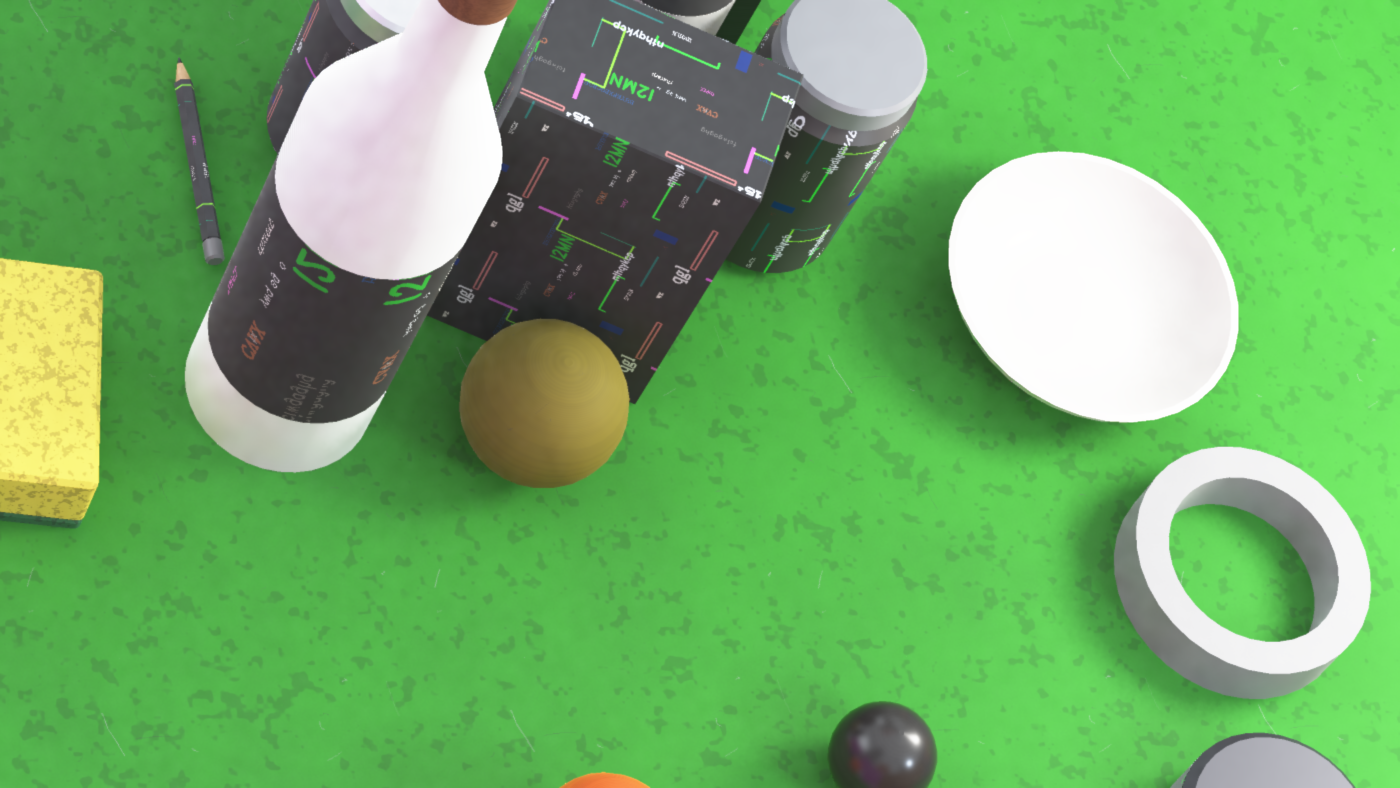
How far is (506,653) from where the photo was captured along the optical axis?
6.004 ft

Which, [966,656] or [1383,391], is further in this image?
[1383,391]

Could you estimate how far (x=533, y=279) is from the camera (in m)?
1.85

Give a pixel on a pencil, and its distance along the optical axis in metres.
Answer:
[198,167], 1.886 metres

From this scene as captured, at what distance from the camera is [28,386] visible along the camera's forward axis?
1.78 m

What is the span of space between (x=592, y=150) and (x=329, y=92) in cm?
13.1

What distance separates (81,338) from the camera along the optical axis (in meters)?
1.80

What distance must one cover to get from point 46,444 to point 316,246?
143 millimetres

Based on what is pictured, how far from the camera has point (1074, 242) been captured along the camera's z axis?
79.13 inches

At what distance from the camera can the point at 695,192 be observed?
1.78 meters

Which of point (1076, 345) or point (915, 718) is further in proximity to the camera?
point (1076, 345)

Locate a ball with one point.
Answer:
(882, 748)

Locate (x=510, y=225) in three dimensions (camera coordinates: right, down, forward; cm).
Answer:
(-7.4, -6.5, 182.9)

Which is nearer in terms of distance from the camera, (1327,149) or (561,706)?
(561,706)

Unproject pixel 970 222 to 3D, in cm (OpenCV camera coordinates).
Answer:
(11.3, -7.2, 197.6)

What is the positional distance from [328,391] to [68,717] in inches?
6.17

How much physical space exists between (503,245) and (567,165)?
0.215ft

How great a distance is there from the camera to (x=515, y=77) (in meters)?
1.82

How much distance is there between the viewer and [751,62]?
1805 mm
